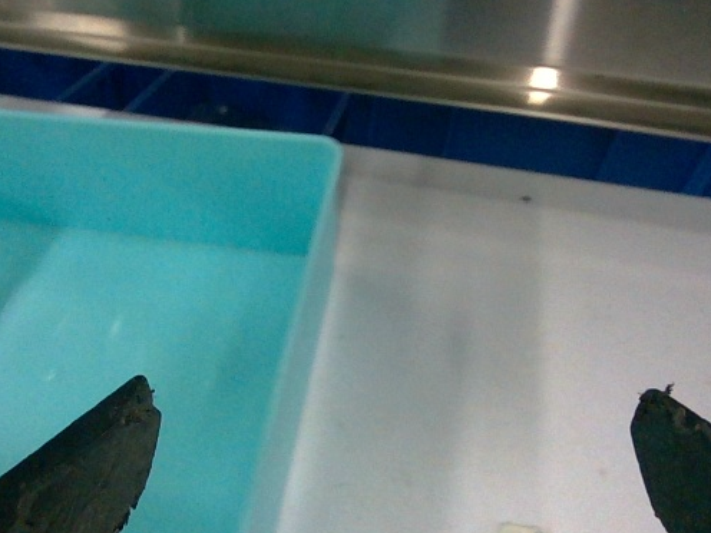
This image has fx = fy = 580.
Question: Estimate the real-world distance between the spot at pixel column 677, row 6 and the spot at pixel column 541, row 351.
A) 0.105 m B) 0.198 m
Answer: B) 0.198 m

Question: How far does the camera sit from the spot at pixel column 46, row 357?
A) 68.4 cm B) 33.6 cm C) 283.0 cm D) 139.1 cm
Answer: B) 33.6 cm

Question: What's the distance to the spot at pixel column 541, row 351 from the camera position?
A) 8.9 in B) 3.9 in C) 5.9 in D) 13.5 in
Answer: D) 13.5 in

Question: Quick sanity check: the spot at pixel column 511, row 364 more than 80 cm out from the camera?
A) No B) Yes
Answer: A) No

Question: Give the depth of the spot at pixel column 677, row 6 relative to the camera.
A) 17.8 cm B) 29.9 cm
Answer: B) 29.9 cm

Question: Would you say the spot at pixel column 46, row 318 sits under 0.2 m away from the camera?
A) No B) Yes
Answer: A) No

